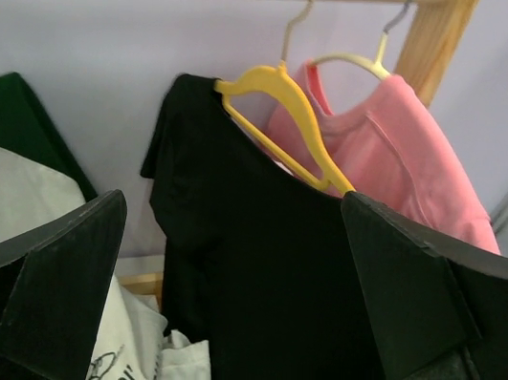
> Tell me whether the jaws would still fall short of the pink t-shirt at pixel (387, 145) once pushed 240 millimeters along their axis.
No.
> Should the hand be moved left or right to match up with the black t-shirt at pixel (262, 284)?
Right!
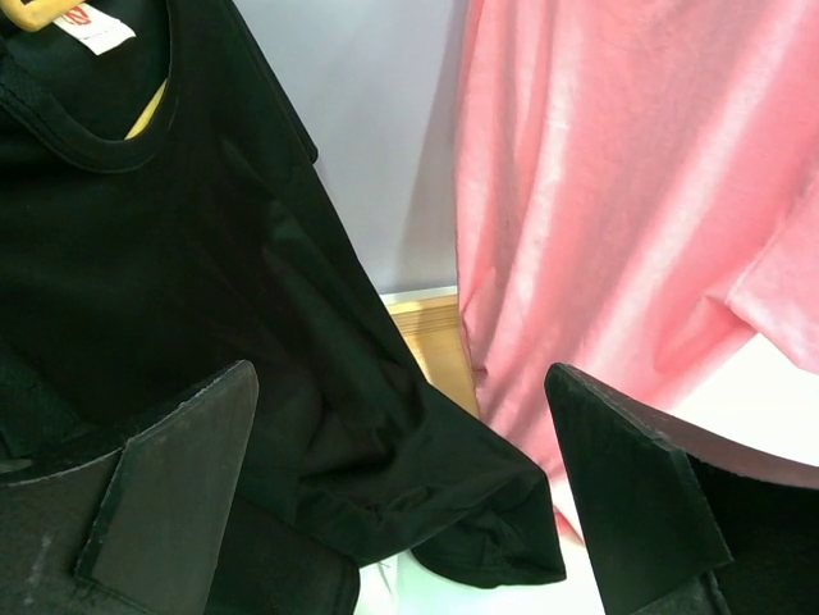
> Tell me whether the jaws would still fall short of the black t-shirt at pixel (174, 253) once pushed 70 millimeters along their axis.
Yes.
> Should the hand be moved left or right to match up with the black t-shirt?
Left!
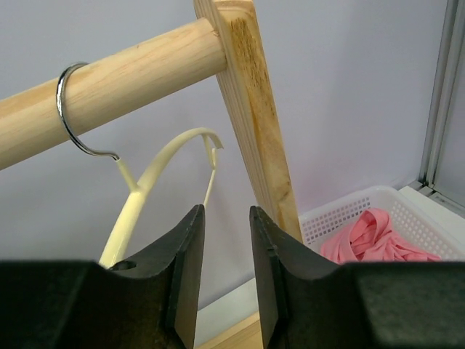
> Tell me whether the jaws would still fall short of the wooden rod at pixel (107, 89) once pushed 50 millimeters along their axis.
No.
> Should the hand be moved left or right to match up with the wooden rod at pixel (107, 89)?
Left!
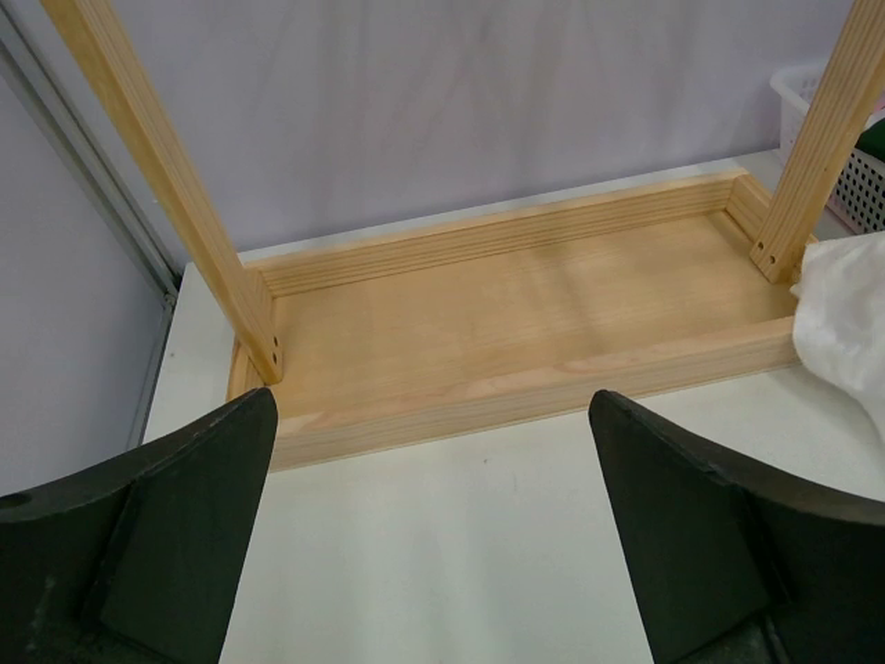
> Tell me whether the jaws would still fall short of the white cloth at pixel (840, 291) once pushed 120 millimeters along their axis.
Yes.
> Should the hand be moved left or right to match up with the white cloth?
Right!
